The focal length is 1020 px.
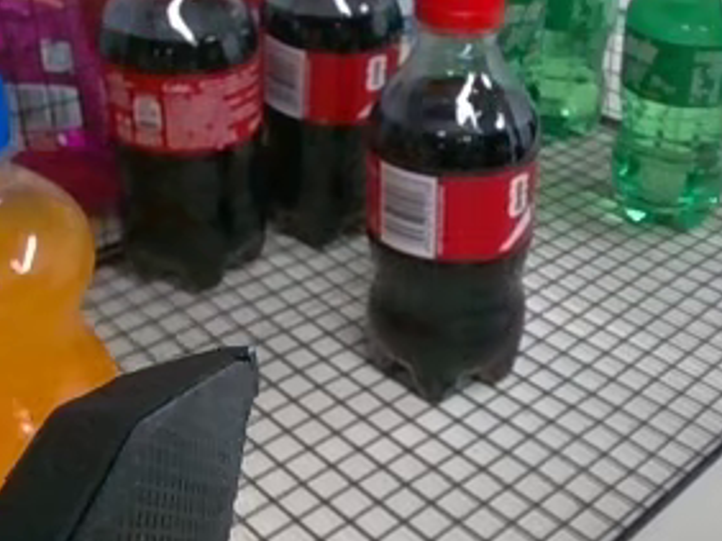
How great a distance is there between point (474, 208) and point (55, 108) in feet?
0.65

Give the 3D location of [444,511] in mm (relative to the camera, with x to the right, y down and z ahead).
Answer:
(28, 80, 333)

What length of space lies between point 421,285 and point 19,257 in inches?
5.95

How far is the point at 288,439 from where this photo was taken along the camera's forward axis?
1.193 feet

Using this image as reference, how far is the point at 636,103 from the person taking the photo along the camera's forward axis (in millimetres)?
454

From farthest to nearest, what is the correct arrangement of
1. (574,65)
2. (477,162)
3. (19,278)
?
(574,65) > (477,162) > (19,278)

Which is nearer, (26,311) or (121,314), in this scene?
(26,311)

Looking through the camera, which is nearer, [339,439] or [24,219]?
[24,219]

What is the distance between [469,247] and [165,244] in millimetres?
138

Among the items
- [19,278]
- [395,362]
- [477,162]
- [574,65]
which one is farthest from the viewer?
[574,65]

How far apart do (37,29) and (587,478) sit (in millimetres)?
284

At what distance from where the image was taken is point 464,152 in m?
0.33

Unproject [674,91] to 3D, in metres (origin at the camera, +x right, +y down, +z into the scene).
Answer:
(0.143, -0.082, 0.442)

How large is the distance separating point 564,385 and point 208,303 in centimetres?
15.2

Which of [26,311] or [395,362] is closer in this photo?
[26,311]

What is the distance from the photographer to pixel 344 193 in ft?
1.50

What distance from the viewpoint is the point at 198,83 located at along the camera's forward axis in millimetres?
384

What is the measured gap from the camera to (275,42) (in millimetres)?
415

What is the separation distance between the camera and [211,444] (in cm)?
9.2

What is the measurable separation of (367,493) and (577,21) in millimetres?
281

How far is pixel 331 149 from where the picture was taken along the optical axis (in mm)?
438

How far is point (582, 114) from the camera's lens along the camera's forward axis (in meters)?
0.55

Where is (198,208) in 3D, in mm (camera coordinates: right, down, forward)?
(-63, -24, 410)
